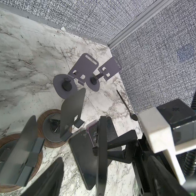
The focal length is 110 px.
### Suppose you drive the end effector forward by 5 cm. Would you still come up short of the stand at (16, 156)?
no

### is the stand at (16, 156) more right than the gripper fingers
no

